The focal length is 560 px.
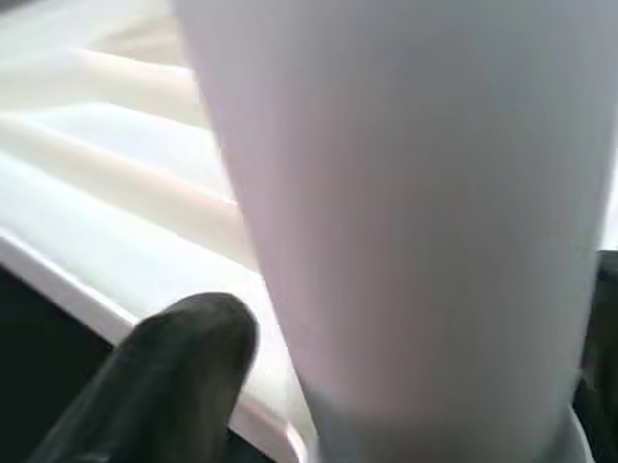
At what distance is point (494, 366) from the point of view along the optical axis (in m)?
0.060

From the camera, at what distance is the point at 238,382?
0.282 feet

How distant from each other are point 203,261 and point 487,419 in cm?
12.7

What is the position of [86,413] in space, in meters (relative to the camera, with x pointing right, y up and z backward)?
(-0.025, -0.020, -0.064)

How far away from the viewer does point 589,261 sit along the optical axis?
6.2 cm

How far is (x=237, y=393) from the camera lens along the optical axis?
8.8 cm

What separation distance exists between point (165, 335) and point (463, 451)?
0.041 m

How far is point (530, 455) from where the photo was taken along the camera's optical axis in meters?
0.071

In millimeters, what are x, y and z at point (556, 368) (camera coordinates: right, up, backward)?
(30, -17, -65)

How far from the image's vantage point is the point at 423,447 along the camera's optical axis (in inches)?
2.65

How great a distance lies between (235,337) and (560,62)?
0.060 metres

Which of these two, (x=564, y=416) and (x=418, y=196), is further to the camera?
(x=564, y=416)

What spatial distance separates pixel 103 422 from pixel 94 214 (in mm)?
161

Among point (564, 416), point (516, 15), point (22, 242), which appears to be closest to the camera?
point (516, 15)

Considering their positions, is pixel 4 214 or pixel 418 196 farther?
pixel 4 214

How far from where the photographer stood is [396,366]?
0.062 m

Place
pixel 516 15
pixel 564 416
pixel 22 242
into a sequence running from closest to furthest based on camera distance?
1. pixel 516 15
2. pixel 564 416
3. pixel 22 242

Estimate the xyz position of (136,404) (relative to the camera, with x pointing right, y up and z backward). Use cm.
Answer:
(-2.0, -2.0, -6.5)

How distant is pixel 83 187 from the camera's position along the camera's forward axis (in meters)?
0.231

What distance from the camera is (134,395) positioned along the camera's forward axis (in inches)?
2.58

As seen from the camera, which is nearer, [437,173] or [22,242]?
[437,173]

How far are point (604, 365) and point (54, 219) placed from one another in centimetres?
19.7
